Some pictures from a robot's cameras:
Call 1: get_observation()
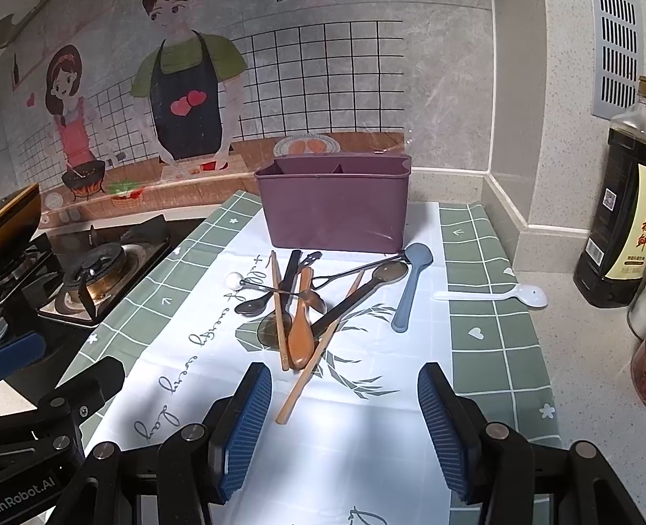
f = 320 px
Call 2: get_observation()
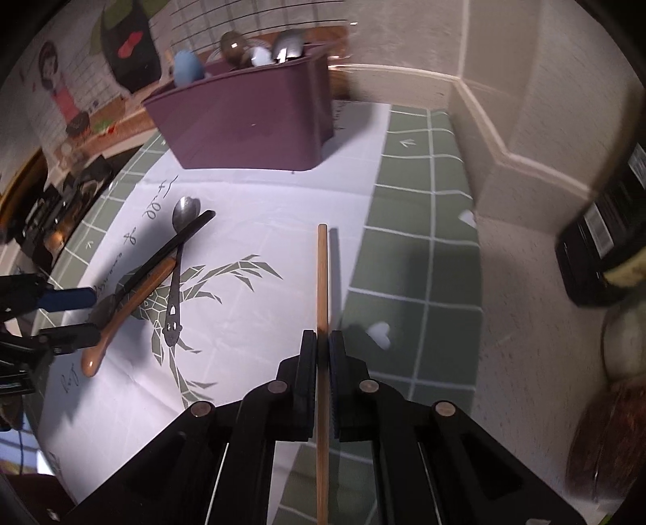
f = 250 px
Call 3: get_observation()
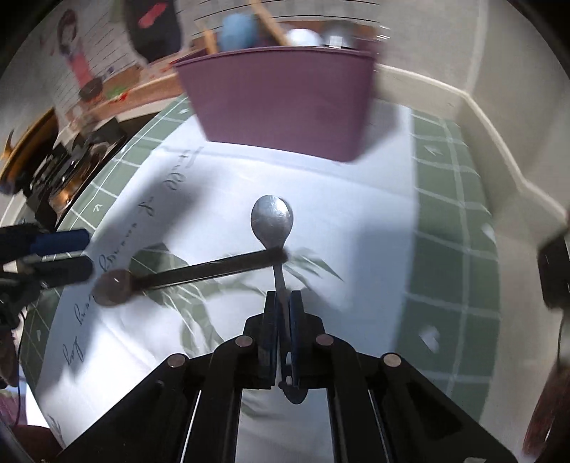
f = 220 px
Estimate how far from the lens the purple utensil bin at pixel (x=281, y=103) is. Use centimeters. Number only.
15.3
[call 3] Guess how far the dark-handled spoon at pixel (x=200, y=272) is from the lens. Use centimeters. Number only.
14.4
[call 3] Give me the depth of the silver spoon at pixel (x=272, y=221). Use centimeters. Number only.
15.6
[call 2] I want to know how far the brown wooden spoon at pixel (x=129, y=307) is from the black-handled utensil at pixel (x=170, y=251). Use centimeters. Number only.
6.1
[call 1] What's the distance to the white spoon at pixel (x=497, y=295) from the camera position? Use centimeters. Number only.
30.2
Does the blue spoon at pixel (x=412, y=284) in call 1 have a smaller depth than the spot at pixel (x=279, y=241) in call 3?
nope
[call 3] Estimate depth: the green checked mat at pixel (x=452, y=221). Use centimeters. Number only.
14.1
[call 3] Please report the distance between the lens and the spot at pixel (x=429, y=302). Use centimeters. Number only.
11.6
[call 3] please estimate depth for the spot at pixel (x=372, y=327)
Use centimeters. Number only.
11.6
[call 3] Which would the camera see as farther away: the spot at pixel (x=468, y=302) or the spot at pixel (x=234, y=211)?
spot at pixel (x=234, y=211)
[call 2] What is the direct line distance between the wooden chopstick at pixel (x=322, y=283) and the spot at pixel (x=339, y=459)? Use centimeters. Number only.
10.1
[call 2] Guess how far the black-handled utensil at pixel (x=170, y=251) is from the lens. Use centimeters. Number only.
18.5
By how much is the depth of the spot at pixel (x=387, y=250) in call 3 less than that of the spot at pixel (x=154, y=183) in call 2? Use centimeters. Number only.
10.5
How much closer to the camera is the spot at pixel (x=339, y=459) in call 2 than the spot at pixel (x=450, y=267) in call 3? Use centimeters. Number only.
2.1
